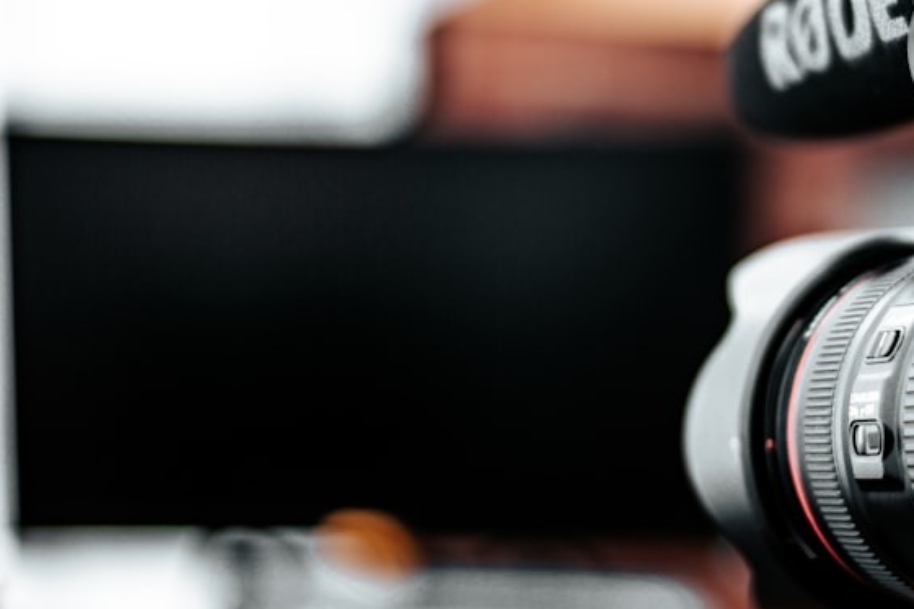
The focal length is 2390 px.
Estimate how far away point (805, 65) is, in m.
0.69
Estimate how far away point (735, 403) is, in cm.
70.4
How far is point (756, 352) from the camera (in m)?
0.71
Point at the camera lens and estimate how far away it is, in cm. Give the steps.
Pixel: (890, 435)
Edges: (877, 266), (900, 601)
Span in pixels = √((900 - 877)² + (601 - 266)²) = 336 px
Actual span ≈ 9.2 cm
Distance = focal length · actual span / span in pixels = 2390 · 9.2 / 336 = 65.4 cm
